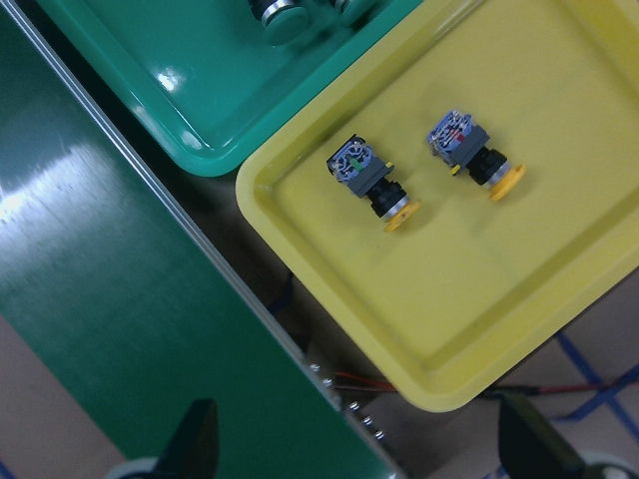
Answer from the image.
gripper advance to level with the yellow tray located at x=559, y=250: 224 mm
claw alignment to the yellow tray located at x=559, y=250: 184 mm right; 28 mm up
